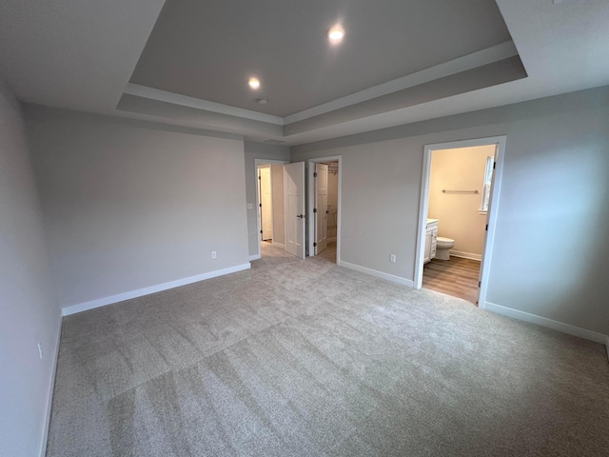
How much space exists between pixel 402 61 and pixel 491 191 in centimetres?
182

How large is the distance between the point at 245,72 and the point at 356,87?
1.32m

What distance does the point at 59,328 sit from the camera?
267 cm

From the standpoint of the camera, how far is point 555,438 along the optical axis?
5.05 ft

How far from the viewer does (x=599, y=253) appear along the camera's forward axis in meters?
2.38

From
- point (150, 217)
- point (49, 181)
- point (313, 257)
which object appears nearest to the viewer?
point (49, 181)

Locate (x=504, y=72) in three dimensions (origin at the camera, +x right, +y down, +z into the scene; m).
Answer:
(1.75, -1.36, 2.12)

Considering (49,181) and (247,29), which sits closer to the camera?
(247,29)

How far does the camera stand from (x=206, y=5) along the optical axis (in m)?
1.60

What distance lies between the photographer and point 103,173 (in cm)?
312

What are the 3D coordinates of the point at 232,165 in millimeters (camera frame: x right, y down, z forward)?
(-1262, -1112, 4273)

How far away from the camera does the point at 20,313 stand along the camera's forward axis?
1.57m

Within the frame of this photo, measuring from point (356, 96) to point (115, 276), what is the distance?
406 centimetres

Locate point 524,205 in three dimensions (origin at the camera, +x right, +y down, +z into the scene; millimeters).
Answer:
(2459, -260, 2715)

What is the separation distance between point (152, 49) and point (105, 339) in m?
2.85

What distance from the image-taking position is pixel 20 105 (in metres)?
2.53

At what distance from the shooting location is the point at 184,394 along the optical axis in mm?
1864

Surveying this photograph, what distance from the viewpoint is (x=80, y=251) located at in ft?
10.0

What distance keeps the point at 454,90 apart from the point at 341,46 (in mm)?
1232

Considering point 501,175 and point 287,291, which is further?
point 287,291

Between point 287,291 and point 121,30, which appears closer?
point 121,30

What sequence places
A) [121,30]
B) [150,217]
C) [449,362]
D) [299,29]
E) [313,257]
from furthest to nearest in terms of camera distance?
1. [313,257]
2. [150,217]
3. [449,362]
4. [299,29]
5. [121,30]

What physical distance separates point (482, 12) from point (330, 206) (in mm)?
5208
